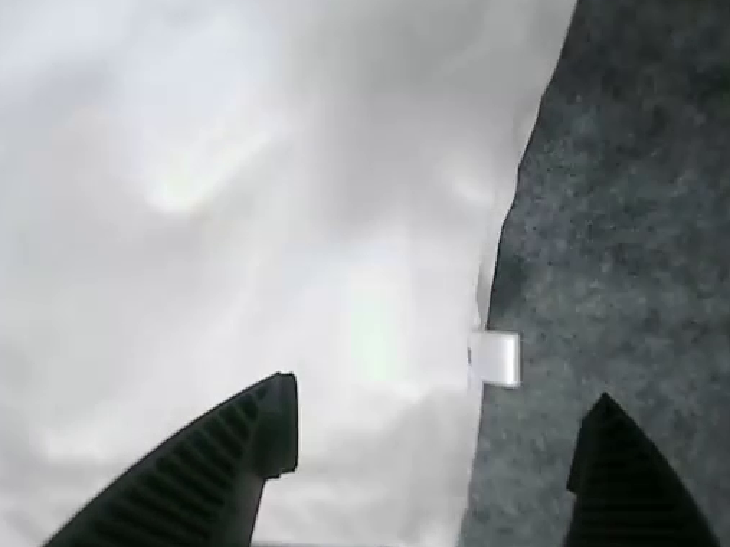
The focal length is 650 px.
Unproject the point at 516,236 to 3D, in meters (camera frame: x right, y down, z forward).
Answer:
(0.041, -0.010, 0.178)

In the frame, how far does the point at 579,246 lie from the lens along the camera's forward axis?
0.583ft

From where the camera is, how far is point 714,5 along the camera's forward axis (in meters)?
0.16

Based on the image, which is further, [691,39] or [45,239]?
[45,239]

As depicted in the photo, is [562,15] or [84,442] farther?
[84,442]

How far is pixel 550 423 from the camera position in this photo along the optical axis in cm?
19.2

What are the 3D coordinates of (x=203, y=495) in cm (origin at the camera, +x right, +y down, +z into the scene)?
(-2.4, 3.3, 9.5)

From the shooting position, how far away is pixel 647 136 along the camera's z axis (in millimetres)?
170

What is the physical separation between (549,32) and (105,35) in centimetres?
11.5

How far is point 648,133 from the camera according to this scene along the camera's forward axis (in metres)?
0.17

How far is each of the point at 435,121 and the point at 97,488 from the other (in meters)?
0.15

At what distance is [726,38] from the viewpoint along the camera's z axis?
16.3 cm

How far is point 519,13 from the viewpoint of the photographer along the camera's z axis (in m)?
0.16

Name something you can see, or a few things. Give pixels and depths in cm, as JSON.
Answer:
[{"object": "white shirt", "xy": [229, 232], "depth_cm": 18.3}, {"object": "small tag", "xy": [494, 359], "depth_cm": 18.8}]

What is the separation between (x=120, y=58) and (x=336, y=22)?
59 mm

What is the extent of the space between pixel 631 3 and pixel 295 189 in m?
0.10

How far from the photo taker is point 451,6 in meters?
0.17

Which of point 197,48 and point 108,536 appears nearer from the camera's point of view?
point 108,536
